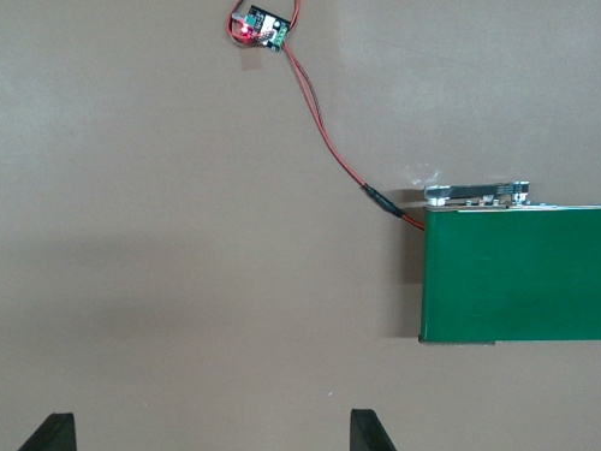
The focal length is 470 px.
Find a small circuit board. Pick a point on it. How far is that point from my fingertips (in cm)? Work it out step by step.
Where the fingertips would meet: at (216, 421), depth ~ 16.4 cm
Small circuit board: at (269, 29), depth ~ 52.4 cm
Forward = object depth - fingertip depth = 52.4 - 16.4 = 36.0 cm
Right of the fingertips ~ 3.8 cm
Down from the fingertips ~ -30.7 cm
Distance = sqrt(forward**2 + right**2 + down**2) = sqrt(36.0**2 + 3.8**2 + (-30.7)**2) = 47.5 cm
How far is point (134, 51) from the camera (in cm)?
54.7
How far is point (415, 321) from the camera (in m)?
0.593
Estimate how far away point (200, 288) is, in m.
0.600
